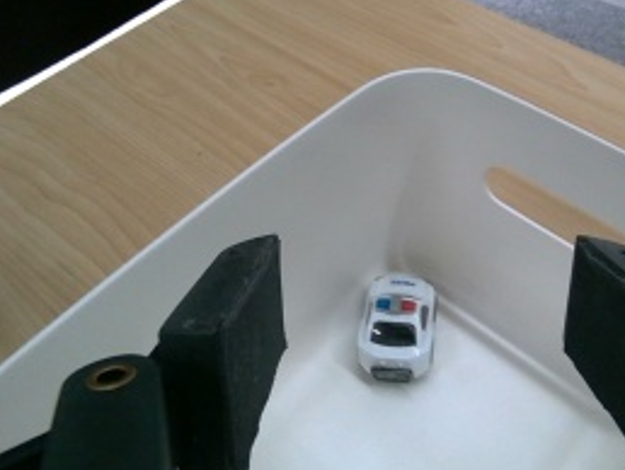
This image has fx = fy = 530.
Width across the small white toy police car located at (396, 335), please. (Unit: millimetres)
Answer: The true width of the small white toy police car located at (396, 335) is 38mm.
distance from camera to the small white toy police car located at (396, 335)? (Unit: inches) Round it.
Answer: The camera is separated from the small white toy police car located at (396, 335) by 11in.
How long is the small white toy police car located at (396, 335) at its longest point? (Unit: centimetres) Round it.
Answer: The estimated length of the small white toy police car located at (396, 335) is 6cm.
